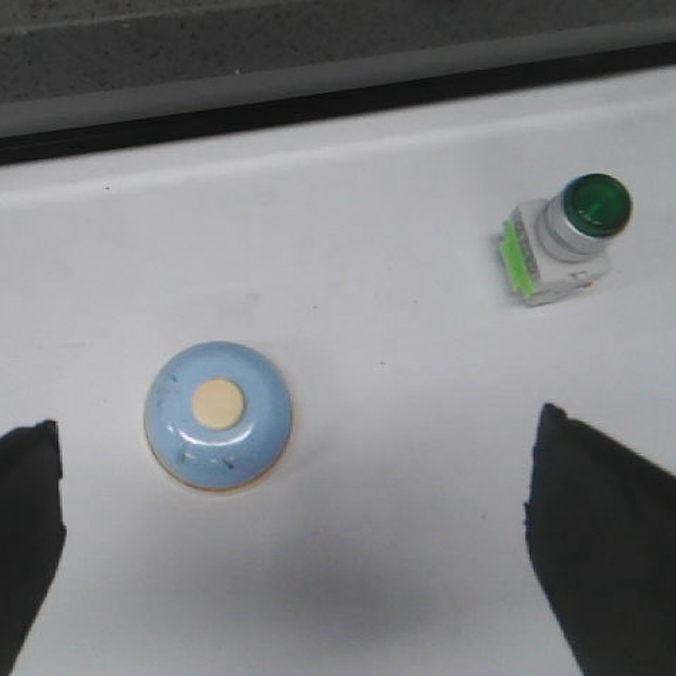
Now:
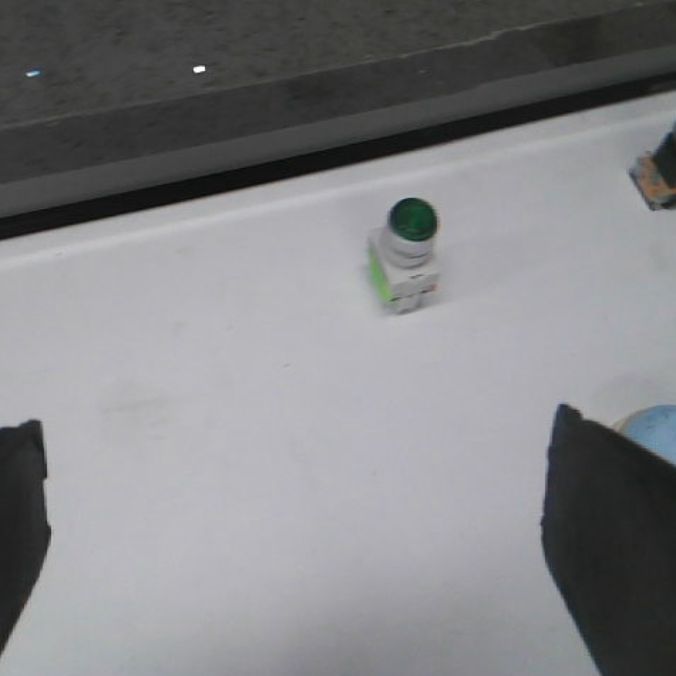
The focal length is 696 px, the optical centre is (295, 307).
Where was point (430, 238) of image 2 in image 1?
[614, 234]
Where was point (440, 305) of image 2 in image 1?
[585, 298]
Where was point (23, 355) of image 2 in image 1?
[65, 318]
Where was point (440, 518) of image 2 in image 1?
hidden
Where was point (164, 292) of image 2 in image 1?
[241, 250]
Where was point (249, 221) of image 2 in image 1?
[352, 163]
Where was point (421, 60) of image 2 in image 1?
out of view
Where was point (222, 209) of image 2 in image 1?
[318, 144]
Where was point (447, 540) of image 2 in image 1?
hidden
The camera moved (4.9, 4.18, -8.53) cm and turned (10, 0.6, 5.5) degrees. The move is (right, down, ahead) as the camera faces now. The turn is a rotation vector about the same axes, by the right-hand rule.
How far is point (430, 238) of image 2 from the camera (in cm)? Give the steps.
Match in image 1: (614, 234)
Lens distortion: small
Without the rotation = (614, 234) rotated by (-10, -0.6, -5.5) degrees = (601, 326)
Parallax in x = 601 - 430 = 171 px
Pixels from centre = 601 - 295 = 306 px
Depth = (focal length * move right - pixels from centre * move ahead) / parallax = (696 * 4.9 - 306 * (-8.53)) / 171 = (3410.4 - (-2610.18)) / 171 = 6020.58 / 171 = 35.2 cm
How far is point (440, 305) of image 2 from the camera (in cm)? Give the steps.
Match in image 1: (585, 298)
Lens distortion: small
Without the rotation = (585, 298) rotated by (-10, -0.6, -5.5) degrees = (583, 392)
Parallax in x = 583 - 440 = 143 px
Pixels from centre = 583 - 295 = 288 px
Depth = (focal length * move right - pixels from centre * move ahead) / parallax = (696 * 4.9 - 288 * (-8.53)) / 143 = (3410.4 - (-2456.64)) / 143 = 5867.04 / 143 = 41.0 cm
